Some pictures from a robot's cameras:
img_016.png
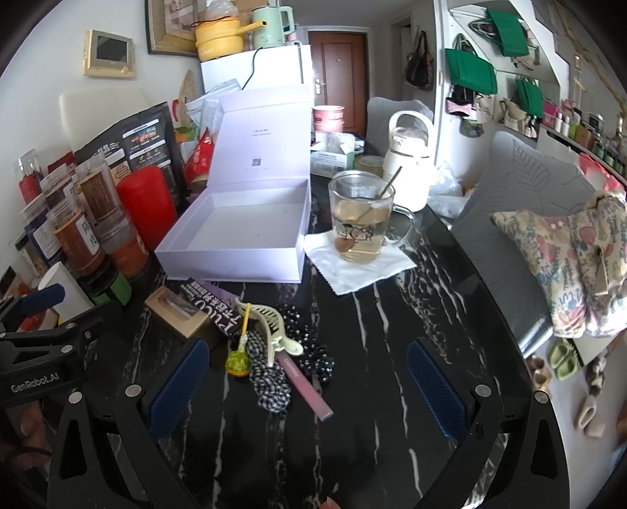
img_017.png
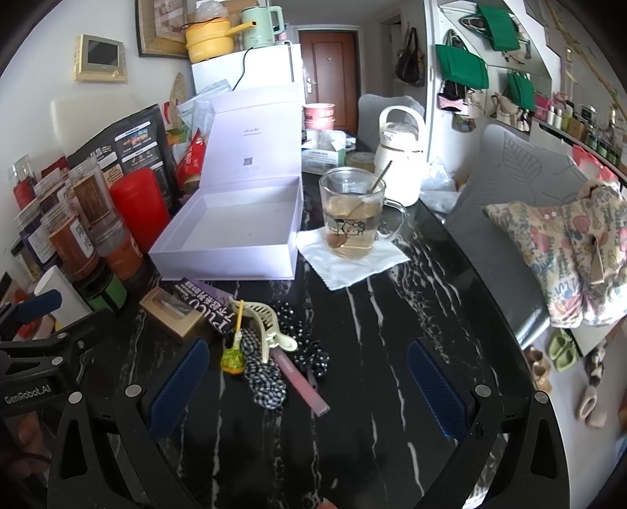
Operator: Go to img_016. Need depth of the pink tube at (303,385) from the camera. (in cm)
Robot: 21.2
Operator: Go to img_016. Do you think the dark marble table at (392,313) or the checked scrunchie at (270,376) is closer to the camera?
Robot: checked scrunchie
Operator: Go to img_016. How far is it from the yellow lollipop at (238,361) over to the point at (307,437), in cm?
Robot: 10.2
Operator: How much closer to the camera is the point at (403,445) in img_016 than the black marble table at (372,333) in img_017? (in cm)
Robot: 9.3
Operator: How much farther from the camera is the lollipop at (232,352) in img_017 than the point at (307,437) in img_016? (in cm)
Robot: 4.3
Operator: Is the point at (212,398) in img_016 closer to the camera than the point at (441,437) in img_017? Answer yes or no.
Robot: No.
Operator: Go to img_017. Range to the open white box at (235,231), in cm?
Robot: 42.1
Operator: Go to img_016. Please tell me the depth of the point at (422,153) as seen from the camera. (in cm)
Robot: 35.9
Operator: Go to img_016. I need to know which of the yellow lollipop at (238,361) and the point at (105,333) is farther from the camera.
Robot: point at (105,333)
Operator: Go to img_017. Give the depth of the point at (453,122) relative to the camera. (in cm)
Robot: 150.0
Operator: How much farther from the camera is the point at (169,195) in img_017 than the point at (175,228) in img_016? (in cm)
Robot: 10.5
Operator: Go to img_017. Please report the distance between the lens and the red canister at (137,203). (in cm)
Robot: 34.0
